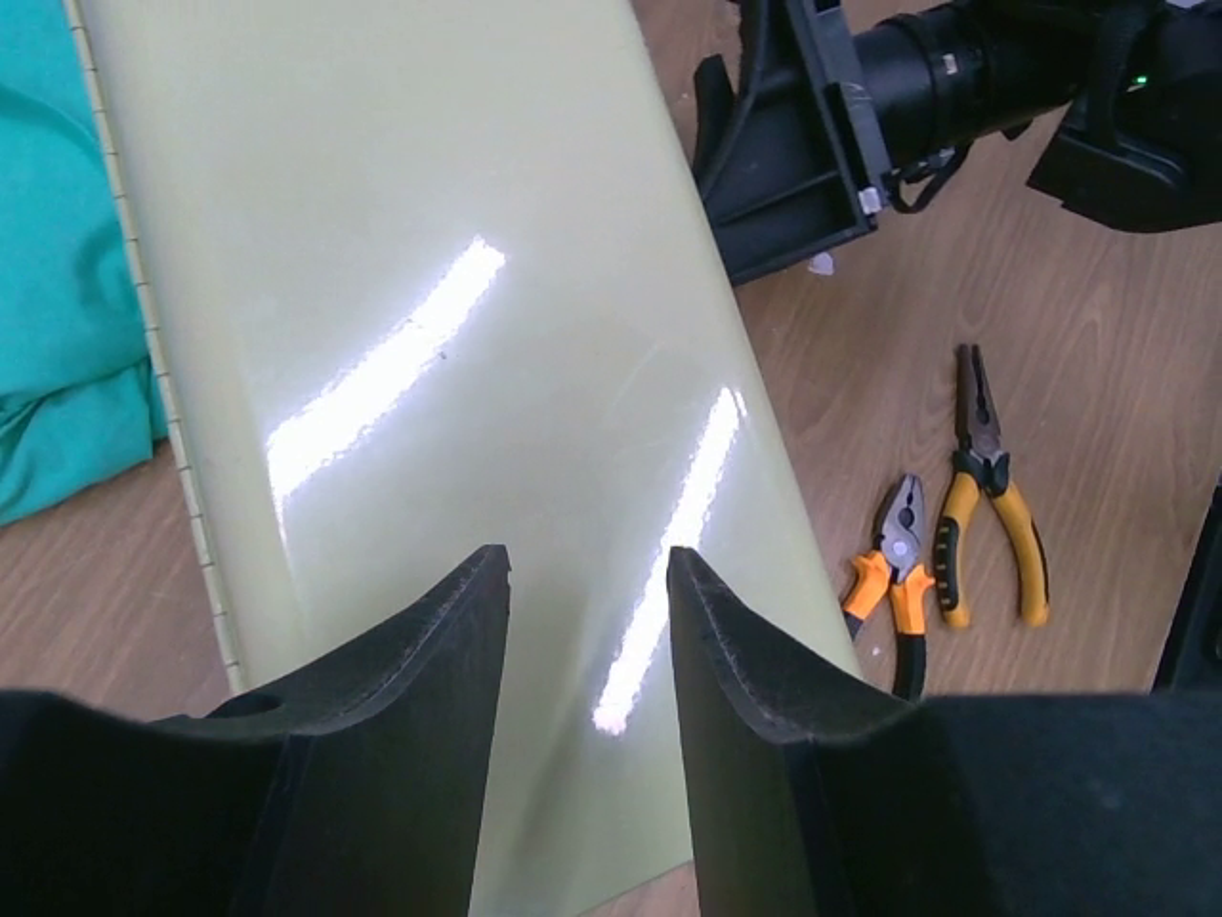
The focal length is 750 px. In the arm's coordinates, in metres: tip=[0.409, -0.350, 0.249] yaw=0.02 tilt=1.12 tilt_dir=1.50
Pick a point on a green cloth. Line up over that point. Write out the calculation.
Green cloth: pixel (83, 415)
Spot straight below the gripper: (565, 575)
Gap right in the picture ~ -0.187 m
Gap up in the picture ~ 0.079 m
Picture right, in the arm's axes = (cos(yaw), sin(yaw)) = (cos(0.02), sin(0.02)) = (1.000, 0.020)
Picture up, in the arm's axes = (-sin(yaw), cos(yaw)) = (-0.020, 1.000)
Move = gap right * picture right + gap up * picture up = -0.187 * (1.000, 0.020) + 0.079 * (-0.020, 1.000) = (-0.189, 0.075) m
Target = tip + move = (0.409, -0.350) + (-0.189, 0.075) = (0.220, -0.275) m
Length of the move = sqrt((-0.189)**2 + 0.075**2) = 0.203 m
Already lined up (within 0.02 m)? 0.203 >= 0.02, so no
